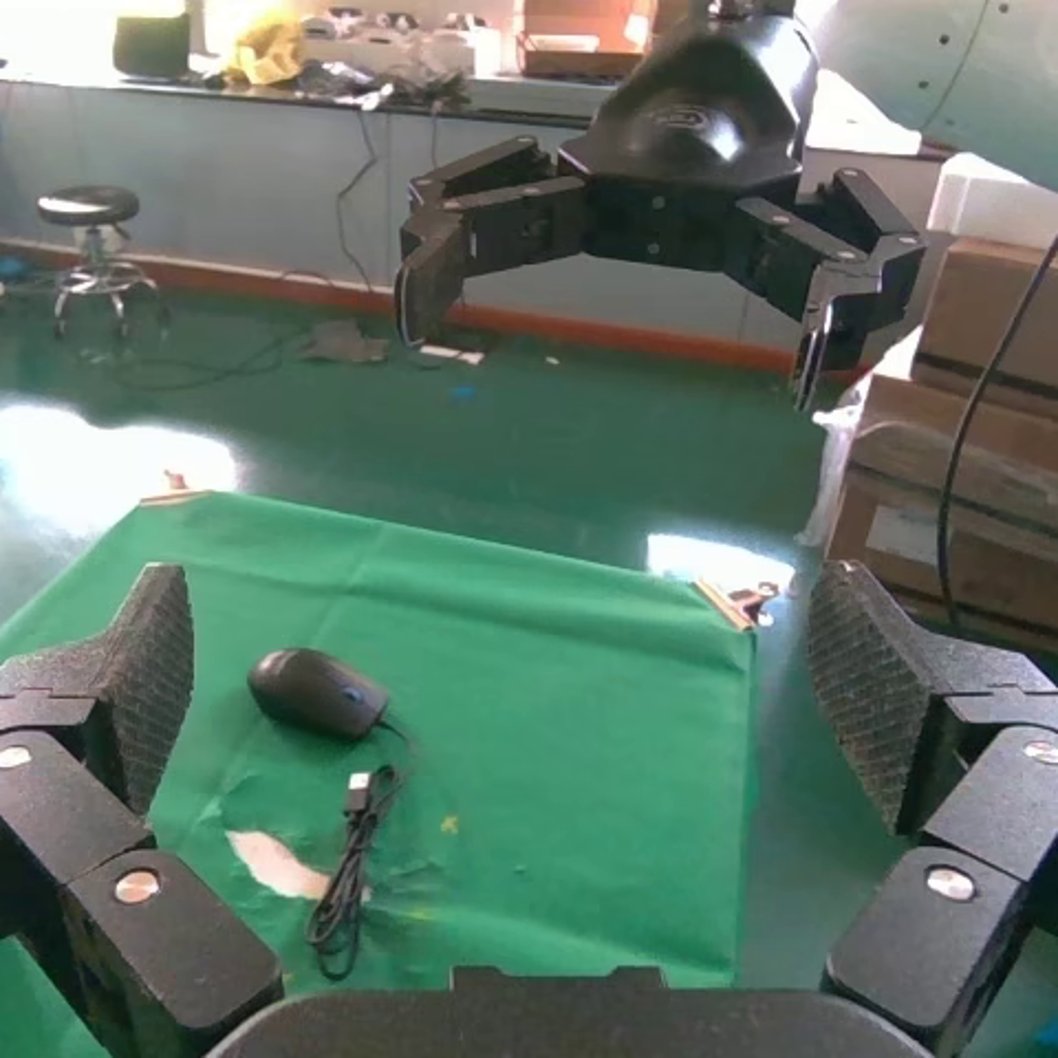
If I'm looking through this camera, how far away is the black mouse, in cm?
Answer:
65.2
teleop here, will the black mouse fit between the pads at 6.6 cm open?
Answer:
yes
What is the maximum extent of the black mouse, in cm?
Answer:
9.7
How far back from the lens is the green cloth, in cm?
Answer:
72.9
